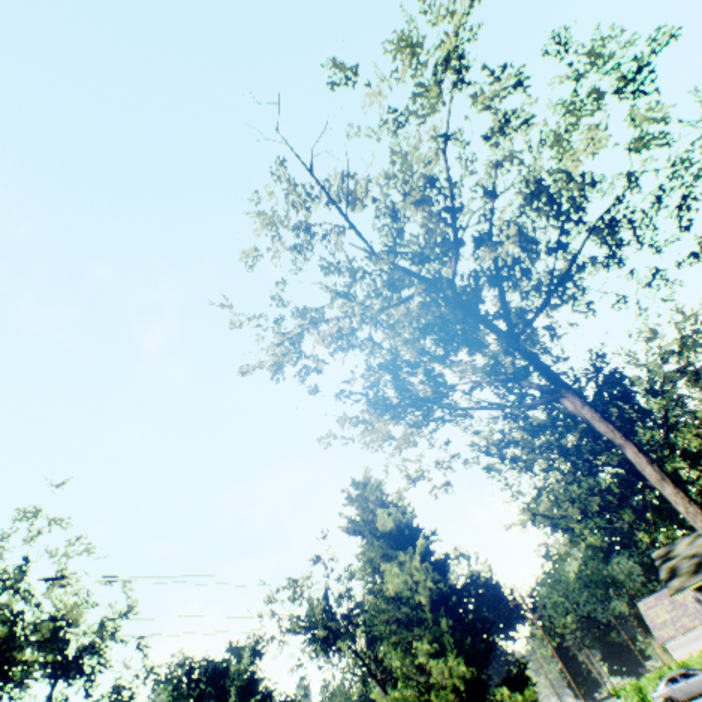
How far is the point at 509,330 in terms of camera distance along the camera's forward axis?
18.4 m

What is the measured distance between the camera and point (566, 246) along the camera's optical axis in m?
17.0

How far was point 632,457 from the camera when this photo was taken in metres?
16.0

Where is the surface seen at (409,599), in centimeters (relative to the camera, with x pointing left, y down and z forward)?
(-280, 1223, 2248)

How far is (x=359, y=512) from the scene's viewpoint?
1054 inches

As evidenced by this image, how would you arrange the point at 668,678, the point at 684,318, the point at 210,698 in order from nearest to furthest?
the point at 668,678 → the point at 684,318 → the point at 210,698

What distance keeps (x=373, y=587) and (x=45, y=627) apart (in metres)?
16.6

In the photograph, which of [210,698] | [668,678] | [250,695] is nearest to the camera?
[668,678]

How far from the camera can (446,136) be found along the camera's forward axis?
16739 mm

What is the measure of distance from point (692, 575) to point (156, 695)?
6626 centimetres

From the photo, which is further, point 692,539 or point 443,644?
point 692,539

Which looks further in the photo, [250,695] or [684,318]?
[250,695]

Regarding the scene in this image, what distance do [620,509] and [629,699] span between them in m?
15.3

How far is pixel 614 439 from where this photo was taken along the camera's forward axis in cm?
1640

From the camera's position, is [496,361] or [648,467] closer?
[648,467]

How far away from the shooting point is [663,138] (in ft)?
59.6

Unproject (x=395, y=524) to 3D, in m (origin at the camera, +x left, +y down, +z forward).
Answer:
(-2.34, 9.42, 25.00)

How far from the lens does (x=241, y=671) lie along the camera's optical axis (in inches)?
2202

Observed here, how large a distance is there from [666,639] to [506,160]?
178ft

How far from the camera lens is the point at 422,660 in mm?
21428

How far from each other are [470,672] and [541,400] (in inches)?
479

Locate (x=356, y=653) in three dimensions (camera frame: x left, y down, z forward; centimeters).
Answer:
(-54, 3079, 4574)

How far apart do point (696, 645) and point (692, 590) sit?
39467 mm
